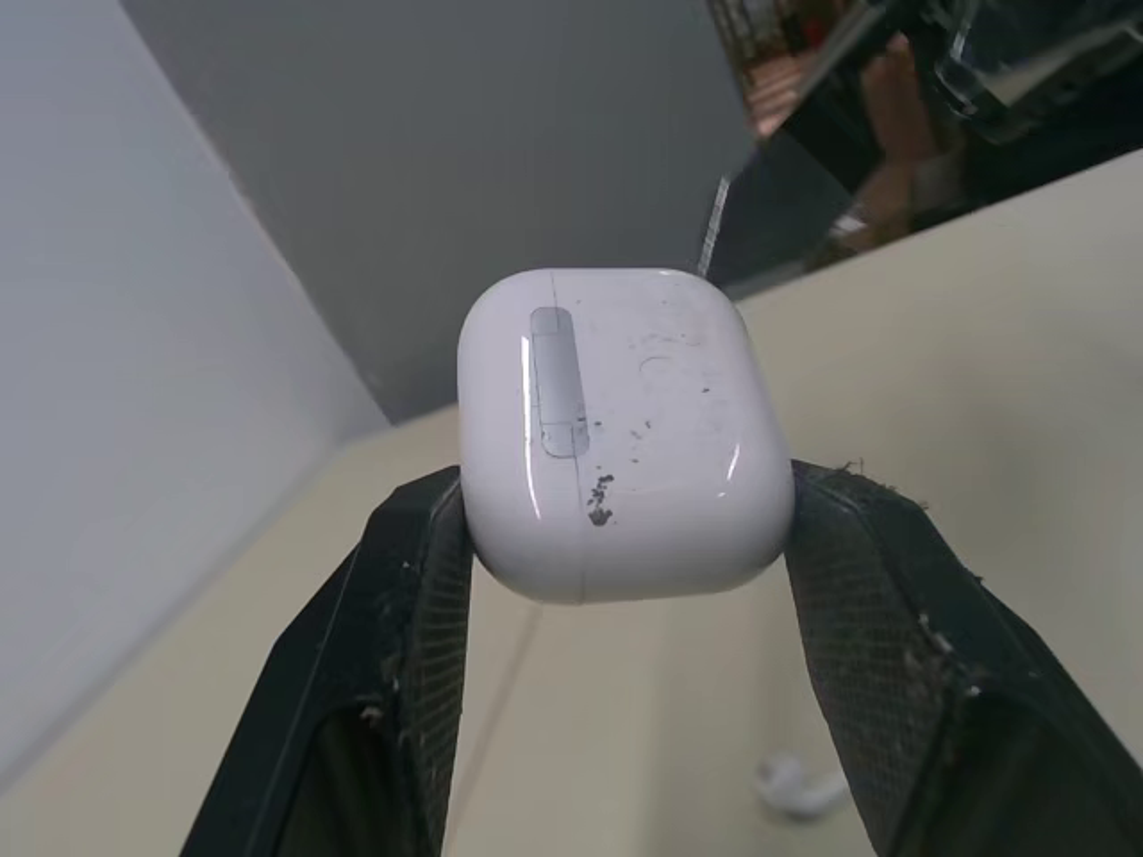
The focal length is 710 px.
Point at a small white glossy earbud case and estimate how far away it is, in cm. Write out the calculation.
Location: (625, 459)
Endpoints: (462, 439), (780, 430)
Apparent size = sqrt((780 - 462)**2 + (439 - 430)**2) = 318 px
True size ~ 4.1 cm
Distance from the camera = focal length * true size / apparent size = 710 * 4.1 / 318 = 9.2 cm
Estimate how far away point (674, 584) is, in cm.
8.6
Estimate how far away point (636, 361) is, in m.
0.095
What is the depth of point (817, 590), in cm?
8.5
